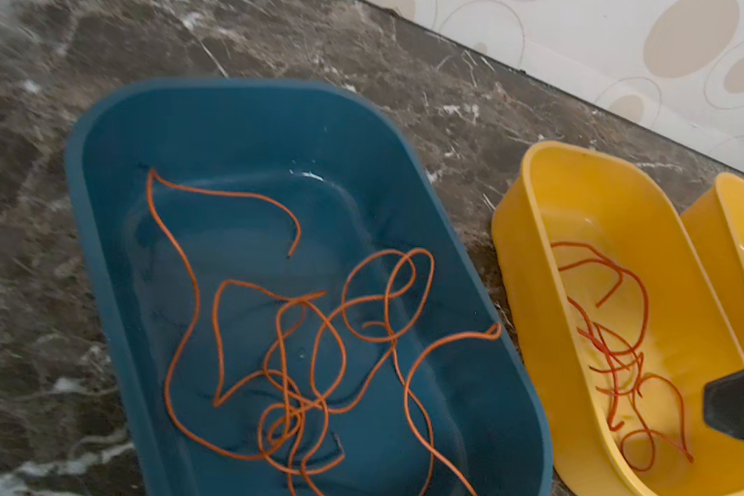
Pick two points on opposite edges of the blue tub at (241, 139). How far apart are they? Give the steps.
Real size ≈ 16.2 cm
Edge pixels: (129, 421), (496, 311)
Apparent size = sqrt((496 - 129)^2 + (421 - 311)^2) = 383 px
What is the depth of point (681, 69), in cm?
58.8
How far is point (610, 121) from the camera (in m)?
0.56
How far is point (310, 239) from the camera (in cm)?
29.0
